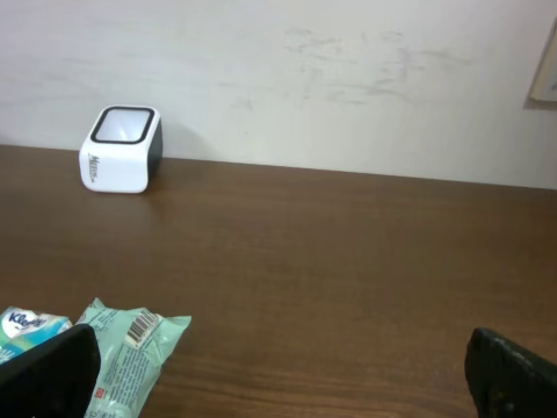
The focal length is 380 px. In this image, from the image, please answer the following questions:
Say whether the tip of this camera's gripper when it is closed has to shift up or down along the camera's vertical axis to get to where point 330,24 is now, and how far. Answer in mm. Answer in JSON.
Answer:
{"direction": "up", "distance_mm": 293}

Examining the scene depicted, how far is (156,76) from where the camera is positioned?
0.581m

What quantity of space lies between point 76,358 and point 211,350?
23.1 centimetres

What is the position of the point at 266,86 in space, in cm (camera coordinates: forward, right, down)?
(57.7, -1.8, -18.8)

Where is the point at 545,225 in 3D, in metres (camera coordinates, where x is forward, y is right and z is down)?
(0.519, 0.373, 0.023)

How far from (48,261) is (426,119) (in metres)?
0.543

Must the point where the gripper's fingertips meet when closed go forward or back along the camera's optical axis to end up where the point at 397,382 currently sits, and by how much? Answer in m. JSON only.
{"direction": "forward", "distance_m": 0.192}

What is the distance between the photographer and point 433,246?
17.87 inches

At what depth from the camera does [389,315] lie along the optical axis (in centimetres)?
34.8

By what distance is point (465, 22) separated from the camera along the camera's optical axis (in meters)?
0.511

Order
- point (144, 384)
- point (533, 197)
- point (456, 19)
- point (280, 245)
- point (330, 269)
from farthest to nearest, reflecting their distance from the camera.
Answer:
point (533, 197)
point (456, 19)
point (280, 245)
point (330, 269)
point (144, 384)

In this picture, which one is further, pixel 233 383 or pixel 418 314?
pixel 418 314

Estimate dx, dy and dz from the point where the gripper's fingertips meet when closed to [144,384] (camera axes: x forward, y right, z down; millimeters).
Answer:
(156, -90, 83)

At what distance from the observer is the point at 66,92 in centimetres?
60.4

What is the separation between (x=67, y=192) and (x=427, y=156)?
54.7cm

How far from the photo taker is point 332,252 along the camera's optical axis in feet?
1.415

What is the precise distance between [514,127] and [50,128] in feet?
2.483

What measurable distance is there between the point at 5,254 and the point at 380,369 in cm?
38.7

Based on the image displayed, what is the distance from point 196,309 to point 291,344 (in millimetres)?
92

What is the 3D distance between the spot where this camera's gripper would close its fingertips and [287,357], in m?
0.222

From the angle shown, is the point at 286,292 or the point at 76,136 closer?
the point at 286,292

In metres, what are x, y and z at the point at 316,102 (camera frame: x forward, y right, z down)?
(0.583, 0.059, -0.165)

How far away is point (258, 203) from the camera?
0.522 meters

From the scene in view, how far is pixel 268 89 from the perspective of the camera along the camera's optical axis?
22.78 inches

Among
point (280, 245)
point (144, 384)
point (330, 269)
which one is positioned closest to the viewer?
point (144, 384)

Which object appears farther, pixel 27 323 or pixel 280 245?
pixel 280 245

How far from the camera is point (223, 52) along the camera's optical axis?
0.556 m
